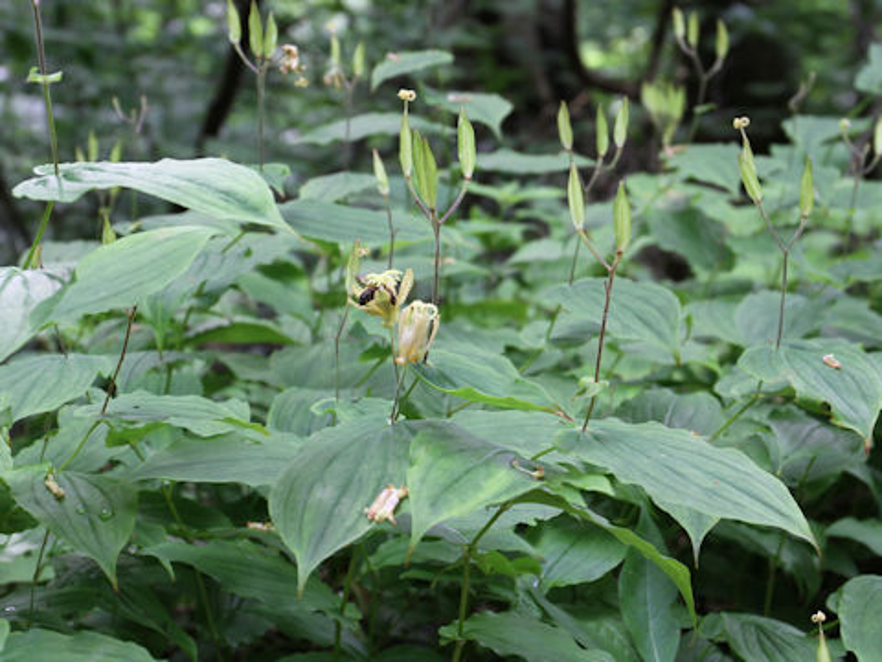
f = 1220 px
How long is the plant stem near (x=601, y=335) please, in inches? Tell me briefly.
Roughly 3.2 in.
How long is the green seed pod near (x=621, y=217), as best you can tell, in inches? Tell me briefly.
1.1 in, roughly.
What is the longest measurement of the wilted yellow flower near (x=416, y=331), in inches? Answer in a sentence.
It's 1.1 in long.
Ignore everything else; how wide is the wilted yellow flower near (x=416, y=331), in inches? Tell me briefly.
Probably around 0.6 in.
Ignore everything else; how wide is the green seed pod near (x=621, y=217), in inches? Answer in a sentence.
It's about 0.3 in across.
